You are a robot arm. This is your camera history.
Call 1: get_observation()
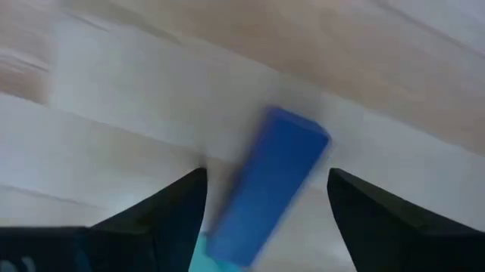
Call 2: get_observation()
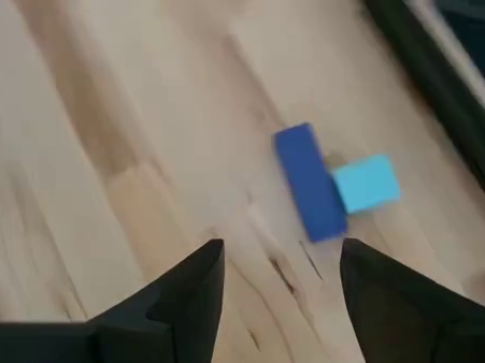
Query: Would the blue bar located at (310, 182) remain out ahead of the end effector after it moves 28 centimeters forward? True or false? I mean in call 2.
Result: False.
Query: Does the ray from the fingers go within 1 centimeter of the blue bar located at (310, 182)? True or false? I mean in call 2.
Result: False.
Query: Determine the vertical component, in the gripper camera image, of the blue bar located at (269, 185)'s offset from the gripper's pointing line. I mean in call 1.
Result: 0.2 centimeters down.
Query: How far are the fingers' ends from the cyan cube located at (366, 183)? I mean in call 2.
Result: That's about 13.8 centimeters.
